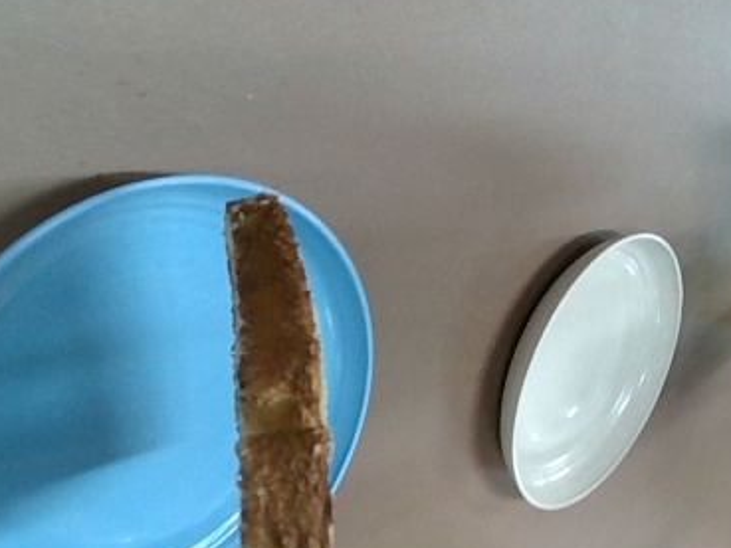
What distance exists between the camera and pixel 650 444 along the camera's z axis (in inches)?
27.30

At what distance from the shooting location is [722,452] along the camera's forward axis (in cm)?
84.7

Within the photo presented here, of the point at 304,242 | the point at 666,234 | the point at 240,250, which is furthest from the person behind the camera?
the point at 666,234

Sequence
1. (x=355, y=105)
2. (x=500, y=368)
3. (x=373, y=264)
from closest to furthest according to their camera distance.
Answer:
(x=355, y=105)
(x=373, y=264)
(x=500, y=368)

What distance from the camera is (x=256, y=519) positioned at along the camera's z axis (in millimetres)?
128

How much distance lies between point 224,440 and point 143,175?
0.118 meters

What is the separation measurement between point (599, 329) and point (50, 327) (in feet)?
1.291

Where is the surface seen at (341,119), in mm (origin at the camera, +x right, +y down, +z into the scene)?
(-11, -66, 338)

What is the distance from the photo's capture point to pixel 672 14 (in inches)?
19.84

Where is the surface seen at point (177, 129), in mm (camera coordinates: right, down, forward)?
(-69, -53, 284)

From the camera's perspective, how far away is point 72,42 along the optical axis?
0.821 feet

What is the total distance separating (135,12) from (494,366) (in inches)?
11.91

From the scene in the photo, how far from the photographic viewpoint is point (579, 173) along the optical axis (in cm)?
48.0

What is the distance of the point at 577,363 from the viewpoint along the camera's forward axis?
0.537m

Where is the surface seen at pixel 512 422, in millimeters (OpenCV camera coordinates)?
(90, 92, 469)

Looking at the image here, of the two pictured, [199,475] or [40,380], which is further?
[199,475]

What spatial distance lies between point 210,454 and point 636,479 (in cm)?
50.1

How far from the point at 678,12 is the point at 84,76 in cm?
39.9

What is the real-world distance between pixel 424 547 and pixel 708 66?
38.7cm

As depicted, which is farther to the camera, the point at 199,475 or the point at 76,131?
the point at 199,475

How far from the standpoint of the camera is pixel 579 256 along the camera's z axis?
508 mm

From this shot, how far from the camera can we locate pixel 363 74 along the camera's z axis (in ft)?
1.112

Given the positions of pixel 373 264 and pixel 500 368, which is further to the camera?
pixel 500 368
